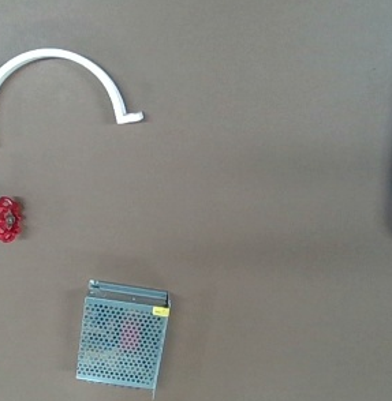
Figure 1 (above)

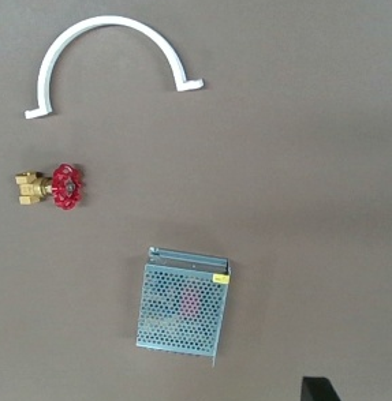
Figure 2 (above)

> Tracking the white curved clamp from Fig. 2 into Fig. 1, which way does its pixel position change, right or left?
Left.
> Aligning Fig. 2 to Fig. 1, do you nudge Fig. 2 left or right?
Left.
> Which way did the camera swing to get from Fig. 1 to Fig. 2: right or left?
Left.
